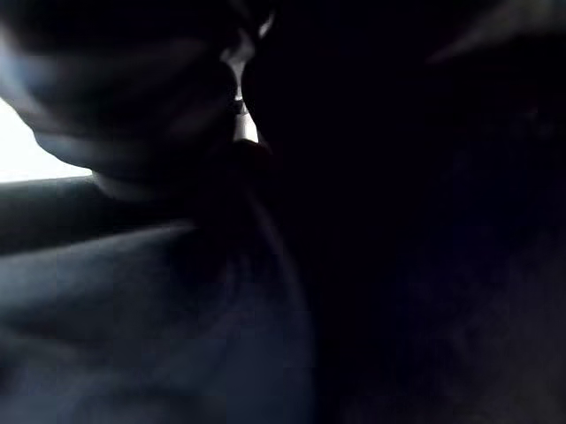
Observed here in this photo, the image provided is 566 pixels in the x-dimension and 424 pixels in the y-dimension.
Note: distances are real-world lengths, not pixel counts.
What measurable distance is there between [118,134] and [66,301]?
0.043 m

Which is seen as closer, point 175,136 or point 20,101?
point 20,101

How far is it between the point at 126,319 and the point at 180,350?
0.57 inches

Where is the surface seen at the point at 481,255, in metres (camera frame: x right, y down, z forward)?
(0.054, 0.008, 0.070)

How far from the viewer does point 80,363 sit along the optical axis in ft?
0.198

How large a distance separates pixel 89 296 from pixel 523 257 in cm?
10.3

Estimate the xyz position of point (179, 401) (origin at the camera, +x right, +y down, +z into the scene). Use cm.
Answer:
(-2.3, 4.4, 6.9)

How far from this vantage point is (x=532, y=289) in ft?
0.206

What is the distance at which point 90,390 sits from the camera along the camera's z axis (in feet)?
0.200

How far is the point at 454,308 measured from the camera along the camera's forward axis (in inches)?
2.54

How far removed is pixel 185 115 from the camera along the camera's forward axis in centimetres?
7.4

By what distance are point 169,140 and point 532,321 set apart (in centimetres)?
9.9

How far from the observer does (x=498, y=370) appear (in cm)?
6.4

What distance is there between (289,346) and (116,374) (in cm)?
4.0

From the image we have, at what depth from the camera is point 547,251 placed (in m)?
0.063

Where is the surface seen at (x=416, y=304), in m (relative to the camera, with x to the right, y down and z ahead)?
(0.035, 0.018, 0.065)

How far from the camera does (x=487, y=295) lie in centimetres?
6.6

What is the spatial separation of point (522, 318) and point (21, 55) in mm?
110

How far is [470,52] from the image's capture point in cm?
5.9
